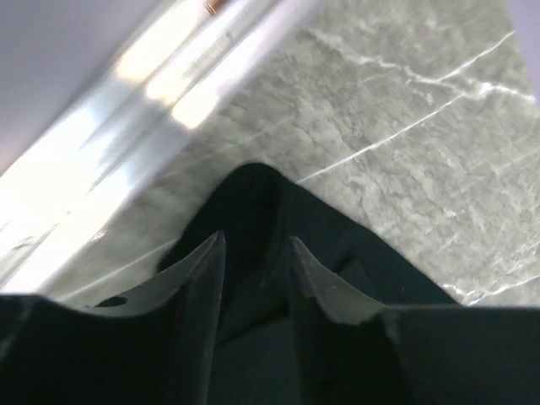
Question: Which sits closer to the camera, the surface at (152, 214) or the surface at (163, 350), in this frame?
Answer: Pretty sure it's the surface at (163, 350).

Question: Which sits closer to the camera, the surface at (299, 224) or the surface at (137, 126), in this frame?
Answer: Pretty sure it's the surface at (137, 126).

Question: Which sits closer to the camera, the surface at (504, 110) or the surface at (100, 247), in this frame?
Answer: Pretty sure it's the surface at (100, 247).

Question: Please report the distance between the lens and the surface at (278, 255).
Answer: Roughly 232 mm.

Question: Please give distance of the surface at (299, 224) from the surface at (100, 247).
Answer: Just about 126 mm.

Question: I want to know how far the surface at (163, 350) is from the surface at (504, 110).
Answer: My estimate is 322 mm.

